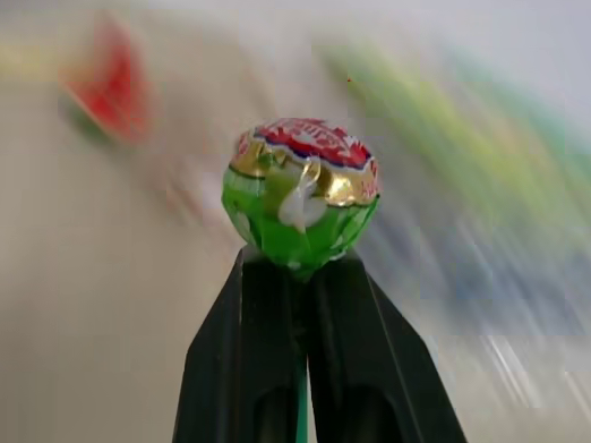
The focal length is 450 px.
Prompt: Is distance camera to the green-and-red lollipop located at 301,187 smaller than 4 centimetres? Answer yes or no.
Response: no

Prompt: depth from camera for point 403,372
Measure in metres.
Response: 0.063

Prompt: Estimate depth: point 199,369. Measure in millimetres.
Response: 62

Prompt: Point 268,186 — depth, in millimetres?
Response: 70

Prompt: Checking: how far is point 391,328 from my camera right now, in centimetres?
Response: 6.7

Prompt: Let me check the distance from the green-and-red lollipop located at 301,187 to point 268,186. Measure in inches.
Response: 0.2

